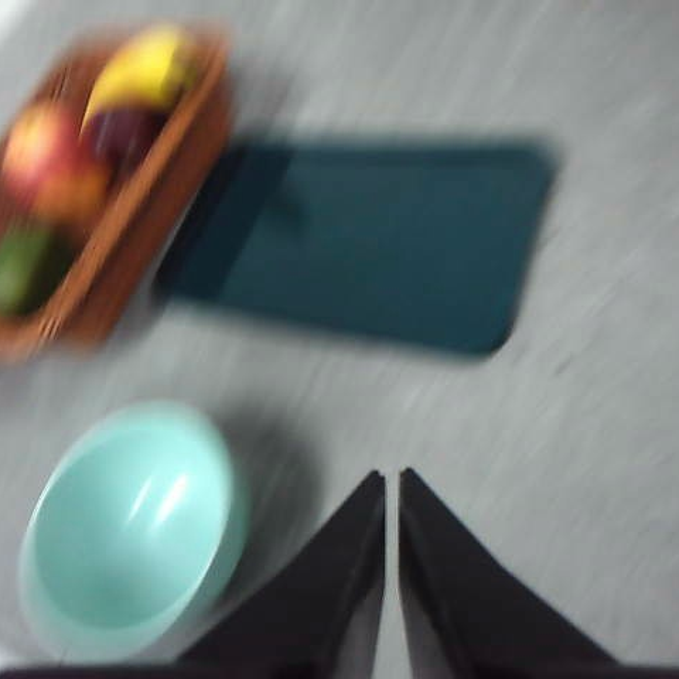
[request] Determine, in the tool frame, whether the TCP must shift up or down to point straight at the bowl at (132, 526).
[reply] down
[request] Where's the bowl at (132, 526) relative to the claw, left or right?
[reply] left
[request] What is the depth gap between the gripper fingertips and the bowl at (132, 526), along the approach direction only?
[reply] approximately 20.5 cm
